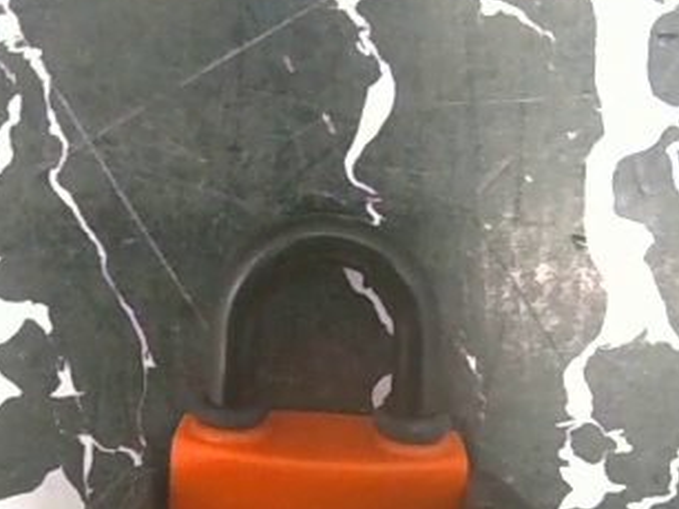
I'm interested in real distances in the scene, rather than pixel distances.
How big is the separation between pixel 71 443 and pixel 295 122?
0.197ft

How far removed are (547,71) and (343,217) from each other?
0.034 m

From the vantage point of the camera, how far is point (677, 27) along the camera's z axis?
5.20 inches

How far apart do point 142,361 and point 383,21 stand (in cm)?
6.0

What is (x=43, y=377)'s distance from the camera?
0.143 m

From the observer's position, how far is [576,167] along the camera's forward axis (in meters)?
0.137

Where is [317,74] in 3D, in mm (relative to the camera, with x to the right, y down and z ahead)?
(-3, -24, 132)

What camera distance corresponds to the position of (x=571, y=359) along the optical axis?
14.5 centimetres

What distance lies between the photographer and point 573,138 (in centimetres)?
13.6

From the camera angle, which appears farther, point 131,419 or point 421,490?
point 131,419

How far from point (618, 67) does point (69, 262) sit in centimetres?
8.1

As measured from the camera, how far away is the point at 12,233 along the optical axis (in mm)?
137

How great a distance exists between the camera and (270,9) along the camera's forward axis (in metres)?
0.130

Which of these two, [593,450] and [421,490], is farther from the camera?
[593,450]

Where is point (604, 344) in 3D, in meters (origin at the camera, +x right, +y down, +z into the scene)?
(0.040, 0.014, 0.145)

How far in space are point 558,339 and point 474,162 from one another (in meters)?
0.030

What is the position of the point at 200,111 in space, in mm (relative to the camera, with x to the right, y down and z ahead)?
(-19, -19, 133)

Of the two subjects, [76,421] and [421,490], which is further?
[76,421]

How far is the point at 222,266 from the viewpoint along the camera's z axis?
0.456 feet

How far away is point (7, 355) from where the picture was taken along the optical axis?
0.465 ft
